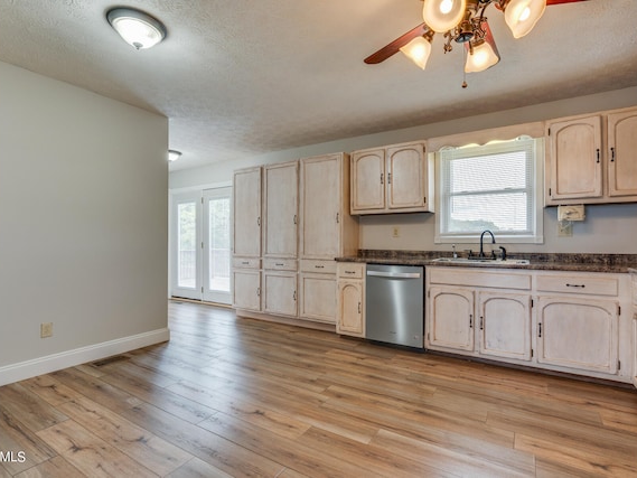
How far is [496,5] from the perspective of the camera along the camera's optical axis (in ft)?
5.47

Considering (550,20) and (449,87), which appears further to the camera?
(449,87)

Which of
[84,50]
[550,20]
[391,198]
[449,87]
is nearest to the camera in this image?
[550,20]

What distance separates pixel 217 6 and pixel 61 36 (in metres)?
1.13

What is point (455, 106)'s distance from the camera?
335 centimetres

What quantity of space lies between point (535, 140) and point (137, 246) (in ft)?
13.3

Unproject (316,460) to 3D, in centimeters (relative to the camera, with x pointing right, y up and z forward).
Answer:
(-1, -109, 167)

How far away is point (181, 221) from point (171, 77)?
12.9 ft

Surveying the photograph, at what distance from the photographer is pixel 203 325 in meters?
4.40

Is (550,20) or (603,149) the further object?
(603,149)

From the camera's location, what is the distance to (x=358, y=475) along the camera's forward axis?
156 centimetres

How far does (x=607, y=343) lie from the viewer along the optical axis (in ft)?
8.14

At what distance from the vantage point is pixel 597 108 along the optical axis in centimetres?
300

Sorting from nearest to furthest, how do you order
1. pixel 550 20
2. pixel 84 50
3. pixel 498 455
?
pixel 498 455, pixel 550 20, pixel 84 50

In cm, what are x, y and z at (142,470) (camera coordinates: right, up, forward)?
(-83, -109, 162)

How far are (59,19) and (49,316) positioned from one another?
7.20ft

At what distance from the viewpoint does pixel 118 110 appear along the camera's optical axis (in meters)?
3.29

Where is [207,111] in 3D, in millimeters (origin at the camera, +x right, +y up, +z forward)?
(-1143, 1319, 3542)

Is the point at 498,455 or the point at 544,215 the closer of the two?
the point at 498,455

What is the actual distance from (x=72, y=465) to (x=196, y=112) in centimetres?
307

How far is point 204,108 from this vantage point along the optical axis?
11.3 feet

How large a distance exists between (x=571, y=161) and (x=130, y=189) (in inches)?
159

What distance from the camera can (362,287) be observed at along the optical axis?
368 cm
